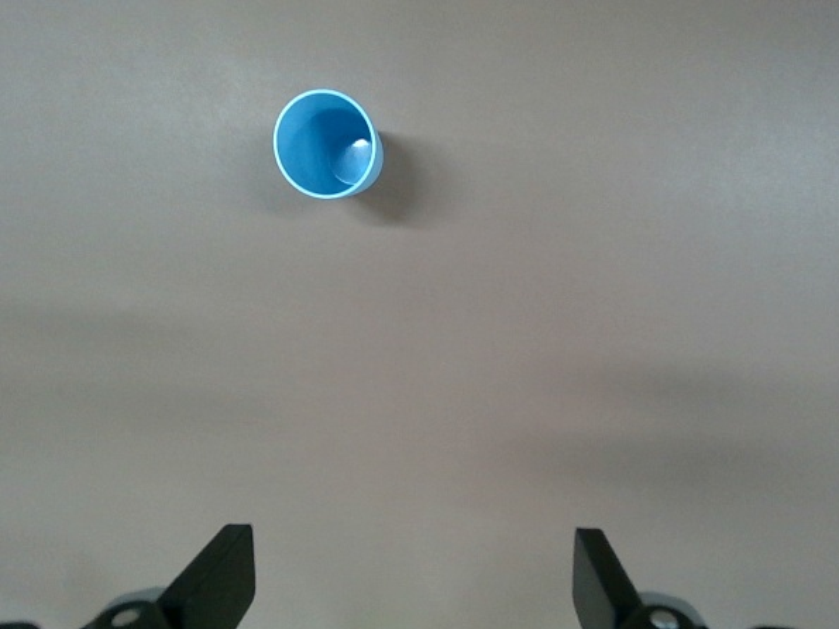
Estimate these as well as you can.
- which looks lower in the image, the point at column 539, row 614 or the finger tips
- The point at column 539, row 614 is lower in the image.
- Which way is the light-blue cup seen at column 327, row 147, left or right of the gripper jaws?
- left
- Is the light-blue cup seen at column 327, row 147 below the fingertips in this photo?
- No.
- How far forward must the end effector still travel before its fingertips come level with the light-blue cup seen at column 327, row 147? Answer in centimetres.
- Still 37 centimetres.
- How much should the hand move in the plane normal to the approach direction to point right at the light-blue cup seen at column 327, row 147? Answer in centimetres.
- Move the gripper 10 centimetres to the left and 20 centimetres up.
